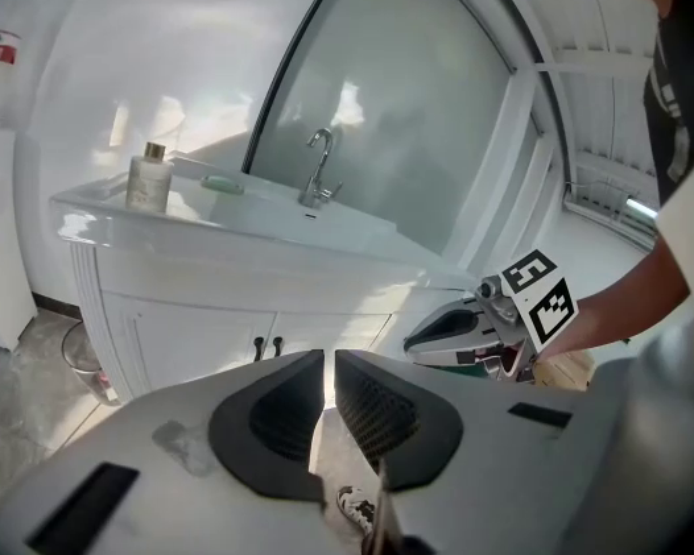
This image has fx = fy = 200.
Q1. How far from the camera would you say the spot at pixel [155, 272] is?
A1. I'd estimate 0.201 m.

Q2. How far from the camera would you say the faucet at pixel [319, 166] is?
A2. I'd estimate 0.614 m.

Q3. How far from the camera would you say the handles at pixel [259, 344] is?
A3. I'd estimate 0.356 m.

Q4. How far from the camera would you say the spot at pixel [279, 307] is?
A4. I'd estimate 0.334 m.

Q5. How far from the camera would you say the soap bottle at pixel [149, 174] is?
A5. I'd estimate 0.173 m.

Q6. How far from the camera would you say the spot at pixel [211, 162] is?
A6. I'd estimate 0.488 m.

